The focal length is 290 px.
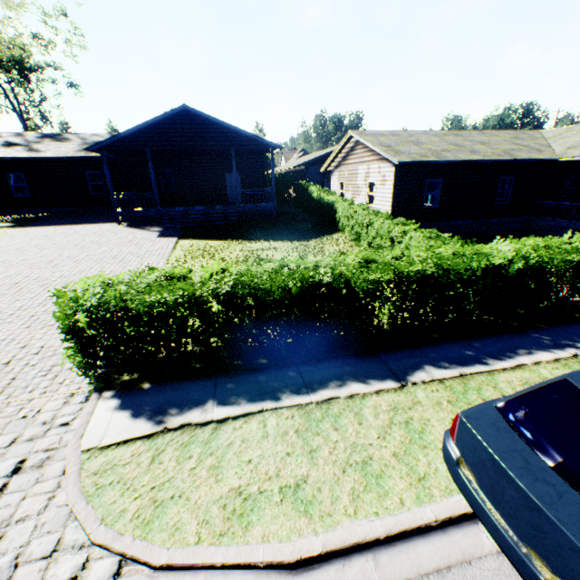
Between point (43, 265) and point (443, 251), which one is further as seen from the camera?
point (43, 265)

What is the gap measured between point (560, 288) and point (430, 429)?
5838 mm

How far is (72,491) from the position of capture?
3676mm

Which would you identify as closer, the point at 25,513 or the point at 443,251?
the point at 25,513

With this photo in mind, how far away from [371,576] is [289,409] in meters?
2.32

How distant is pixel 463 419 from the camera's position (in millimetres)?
3197

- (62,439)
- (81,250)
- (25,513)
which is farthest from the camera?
(81,250)

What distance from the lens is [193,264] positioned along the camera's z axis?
1168 centimetres

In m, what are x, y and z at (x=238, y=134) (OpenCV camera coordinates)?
(-3.18, -9.64, 17.98)

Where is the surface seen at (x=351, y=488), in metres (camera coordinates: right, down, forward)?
(0.76, 2.48, 3.61)

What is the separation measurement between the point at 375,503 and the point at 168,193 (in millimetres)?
24224

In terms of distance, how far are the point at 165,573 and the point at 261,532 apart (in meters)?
1.00

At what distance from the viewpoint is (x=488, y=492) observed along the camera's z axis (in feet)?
9.47

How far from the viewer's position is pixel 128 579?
9.53 feet

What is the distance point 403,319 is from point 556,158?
1781 centimetres

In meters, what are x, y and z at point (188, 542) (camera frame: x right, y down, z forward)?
(-1.09, 2.72, 3.12)

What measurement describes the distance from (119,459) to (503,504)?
4627 millimetres

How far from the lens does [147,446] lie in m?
4.28

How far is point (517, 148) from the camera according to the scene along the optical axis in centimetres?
1780

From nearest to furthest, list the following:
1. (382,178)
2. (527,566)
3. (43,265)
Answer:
1. (527,566)
2. (43,265)
3. (382,178)

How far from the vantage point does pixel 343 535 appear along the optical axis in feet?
10.3

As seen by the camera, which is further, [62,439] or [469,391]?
[469,391]

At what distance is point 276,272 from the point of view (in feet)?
20.3
